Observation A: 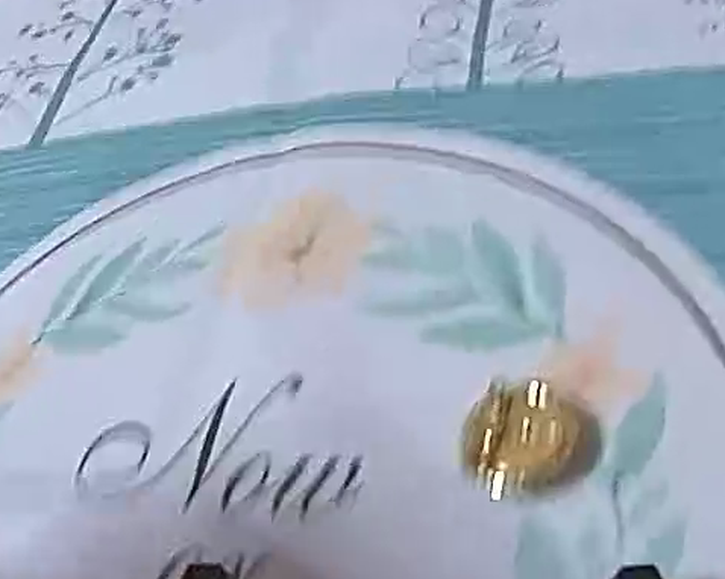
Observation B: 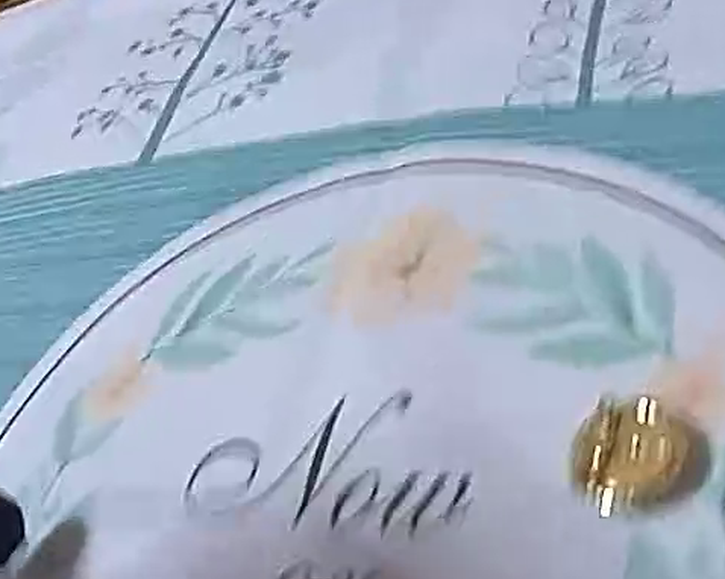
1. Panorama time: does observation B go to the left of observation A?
yes
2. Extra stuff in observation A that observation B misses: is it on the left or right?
right
